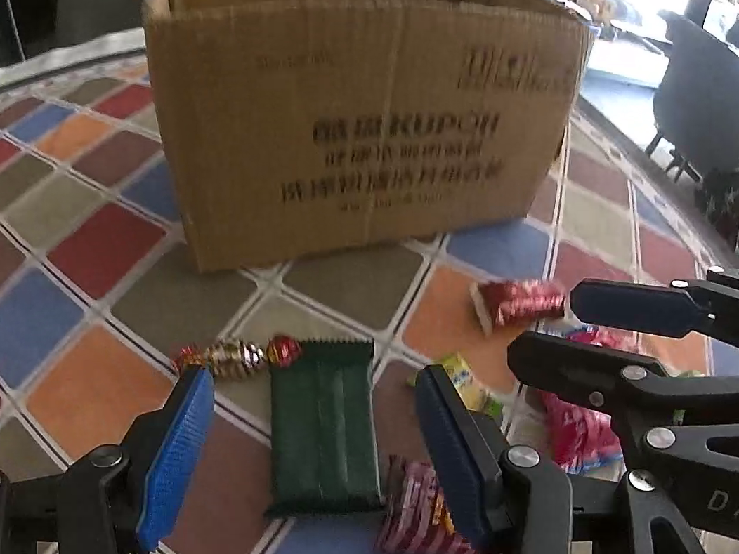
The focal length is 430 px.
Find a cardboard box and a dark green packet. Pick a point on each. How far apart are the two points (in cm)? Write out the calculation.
Cardboard box: pixel (336, 104), depth ≈ 17.9 cm
Dark green packet: pixel (324, 446), depth ≈ 17.5 cm
Difference across the image ≈ 14.9 cm
Depth difference = 17.9 - 17.5 = 0.4 cm
Distance = √(difference across the image² + depth difference²) = √(14.9² + 0.4²) = 14.9 cm
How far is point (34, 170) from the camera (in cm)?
32.4
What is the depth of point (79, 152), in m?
0.338
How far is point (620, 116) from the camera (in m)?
2.016
